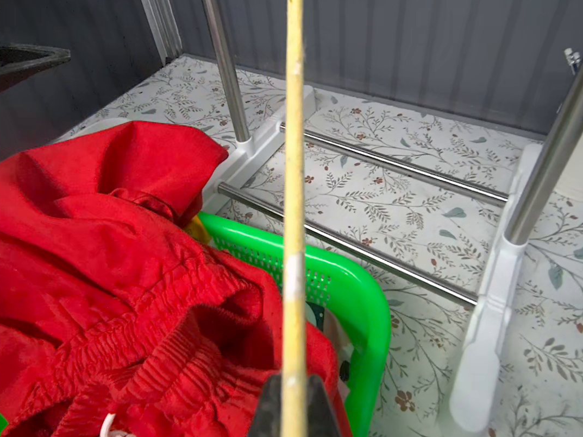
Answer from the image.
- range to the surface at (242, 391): 19.1 centimetres
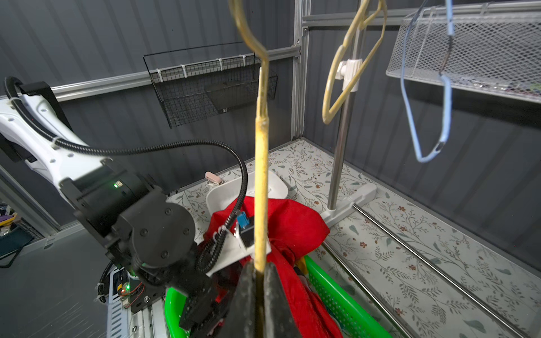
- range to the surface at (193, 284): 21.9 centimetres
